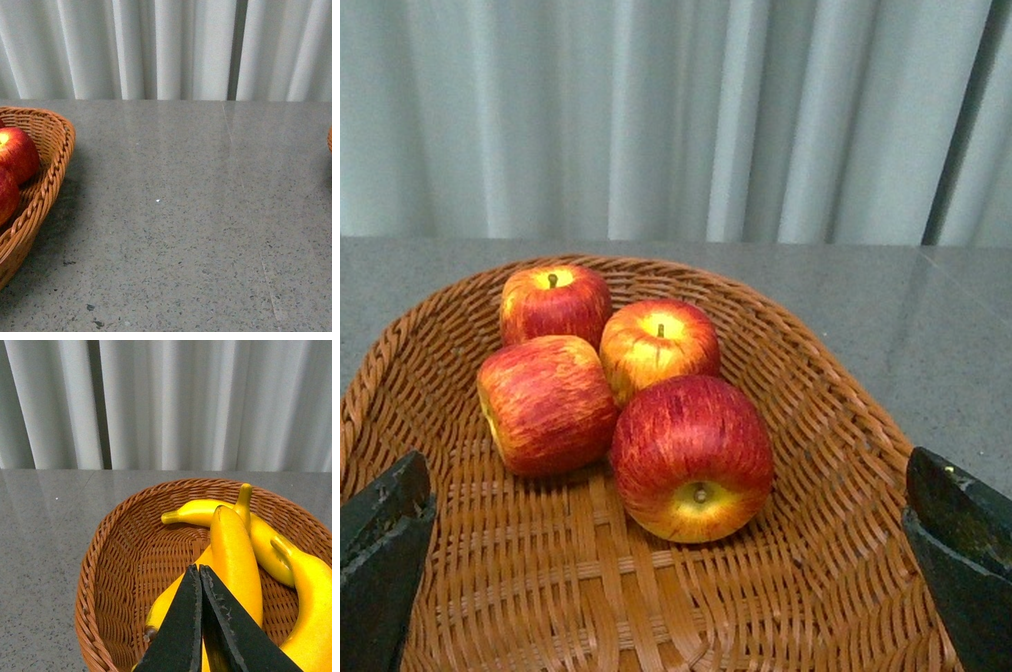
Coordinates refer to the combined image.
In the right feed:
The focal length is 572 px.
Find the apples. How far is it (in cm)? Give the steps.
Position in the image: (694, 454)
Opposite edges: (666, 381), (719, 538)
Apparent size = sqrt((719 - 666)^2 + (538 - 381)^2) = 166 px
True size: about 7.0 cm
Depth = focal length * true size / apparent size = 572 * 7.0 / 166 = 24.1 cm
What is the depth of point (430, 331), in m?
0.335
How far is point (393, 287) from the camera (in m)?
0.515
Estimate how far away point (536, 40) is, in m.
0.554
